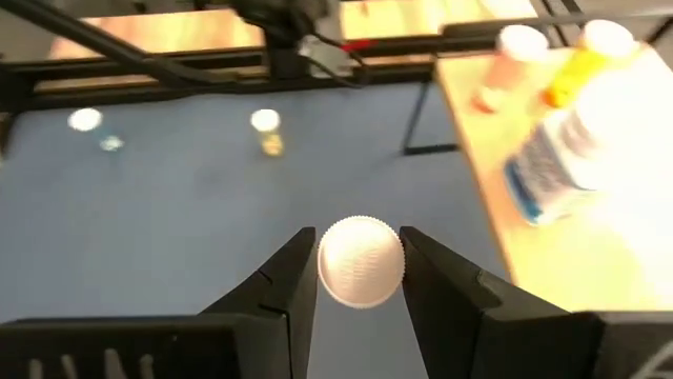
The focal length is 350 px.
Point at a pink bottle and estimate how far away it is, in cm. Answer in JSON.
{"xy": [359, 261], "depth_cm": 9.8}
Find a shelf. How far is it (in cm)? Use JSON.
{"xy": [589, 253], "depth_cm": 21.5}
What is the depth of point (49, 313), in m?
0.341
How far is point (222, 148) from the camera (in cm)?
43.3
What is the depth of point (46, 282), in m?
0.356
